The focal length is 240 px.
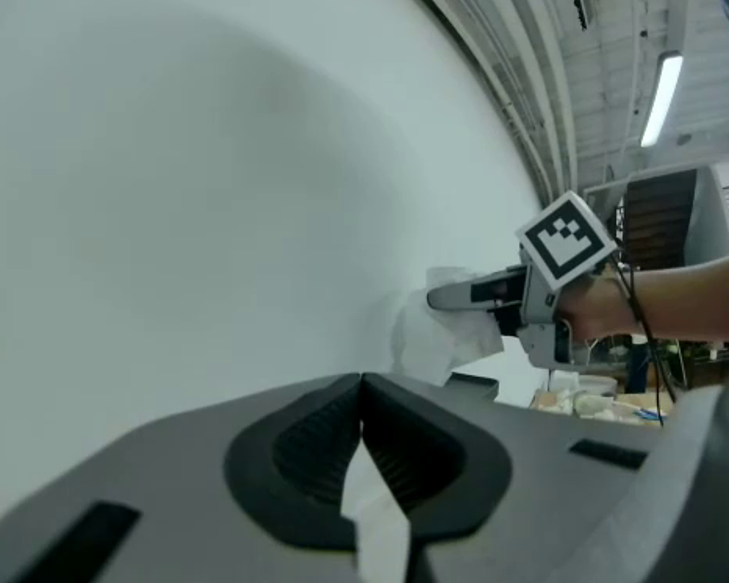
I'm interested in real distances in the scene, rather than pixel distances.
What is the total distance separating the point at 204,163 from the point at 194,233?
2.25 inches

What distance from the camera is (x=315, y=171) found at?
217mm

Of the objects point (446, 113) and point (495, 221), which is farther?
point (495, 221)

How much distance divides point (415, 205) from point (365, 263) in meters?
0.154

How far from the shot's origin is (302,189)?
0.682 feet

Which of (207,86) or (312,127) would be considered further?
(312,127)

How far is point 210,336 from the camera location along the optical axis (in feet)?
0.498

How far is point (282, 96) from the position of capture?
18.7cm

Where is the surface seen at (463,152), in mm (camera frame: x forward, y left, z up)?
(554, -278, 376)

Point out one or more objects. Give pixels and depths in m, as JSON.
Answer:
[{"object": "roll", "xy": [438, 336], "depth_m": 0.272}]

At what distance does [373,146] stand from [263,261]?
8.78 inches

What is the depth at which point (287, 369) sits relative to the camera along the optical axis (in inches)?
7.65

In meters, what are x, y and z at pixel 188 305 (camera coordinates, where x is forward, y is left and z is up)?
(0.141, 0.121, -0.013)

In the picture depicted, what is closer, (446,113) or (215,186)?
(215,186)

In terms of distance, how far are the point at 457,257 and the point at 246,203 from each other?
0.398 m

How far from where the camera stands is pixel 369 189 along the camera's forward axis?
0.275 m

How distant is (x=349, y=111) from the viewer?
0.255 metres

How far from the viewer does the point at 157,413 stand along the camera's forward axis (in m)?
0.122
